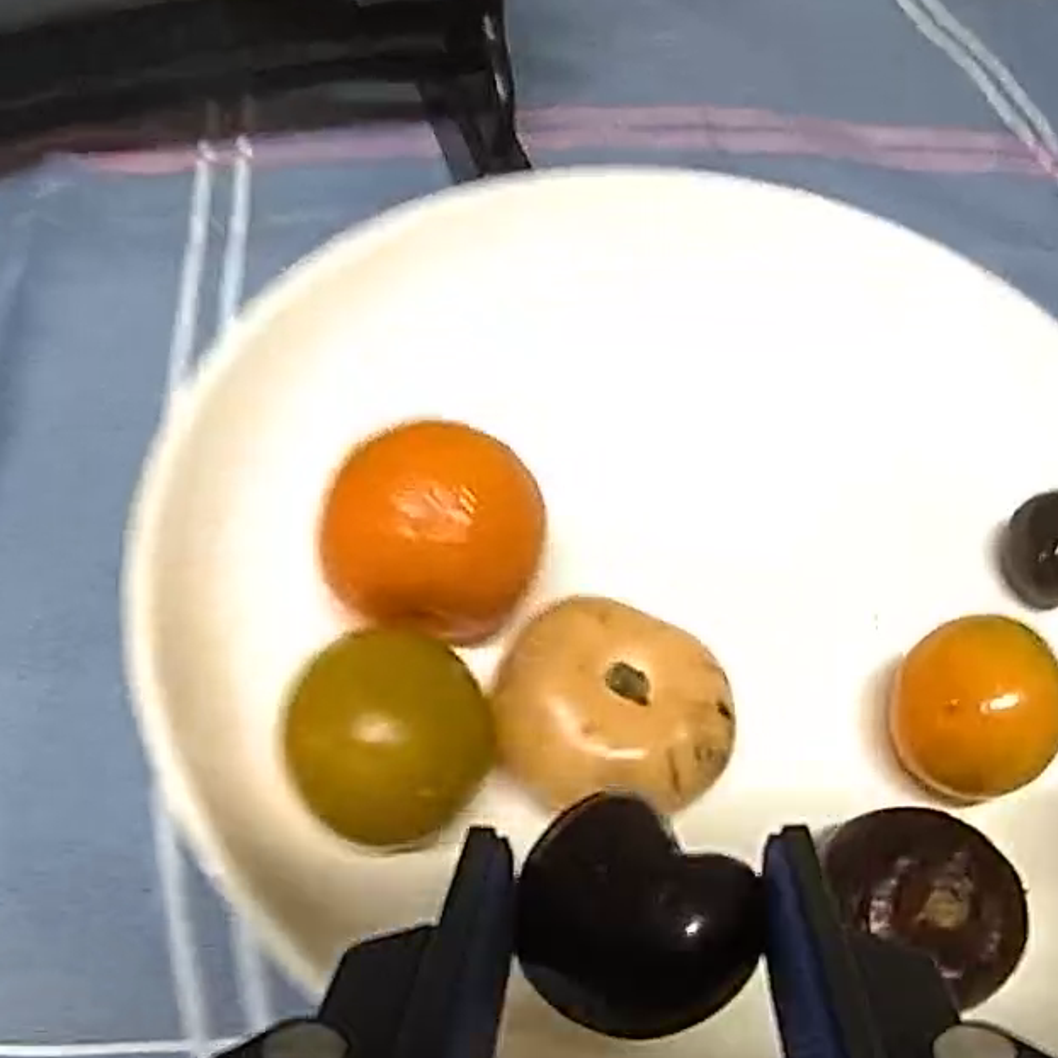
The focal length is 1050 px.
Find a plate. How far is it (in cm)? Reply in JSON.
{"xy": [975, 324], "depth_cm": 28.2}
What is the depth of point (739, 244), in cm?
28.7
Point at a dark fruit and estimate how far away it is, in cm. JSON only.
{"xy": [633, 939], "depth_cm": 11.5}
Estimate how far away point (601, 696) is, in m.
0.187
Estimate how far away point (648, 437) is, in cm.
26.2
